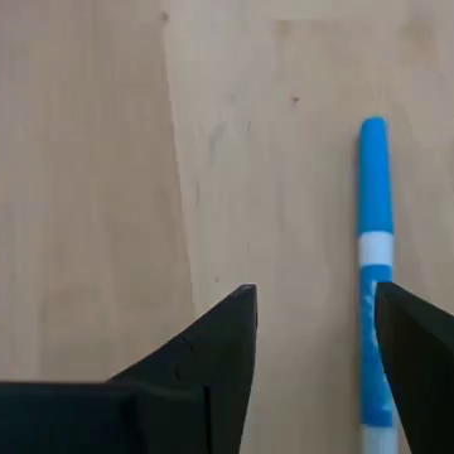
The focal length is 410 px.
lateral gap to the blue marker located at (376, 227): Right 2.2 cm.
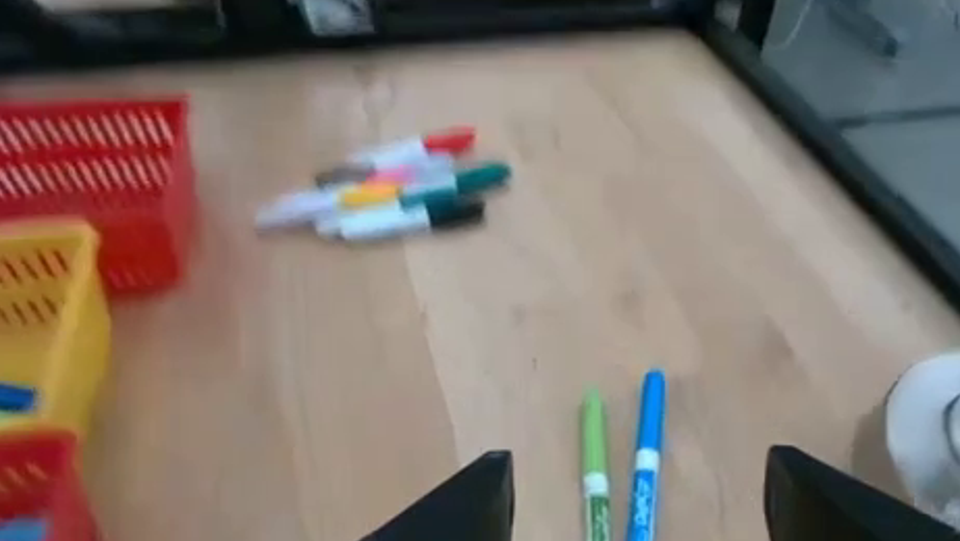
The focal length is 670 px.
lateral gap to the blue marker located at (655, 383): Right 2.9 cm.
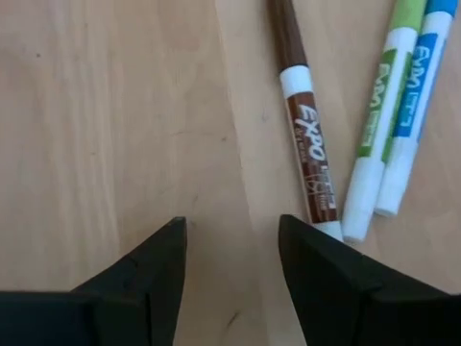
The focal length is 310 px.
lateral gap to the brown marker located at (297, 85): Right 2.7 cm.
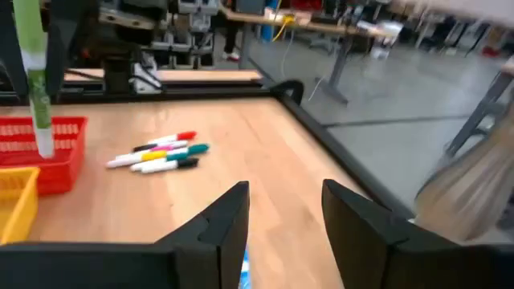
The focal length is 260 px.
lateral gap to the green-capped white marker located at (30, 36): Left 14.6 cm.
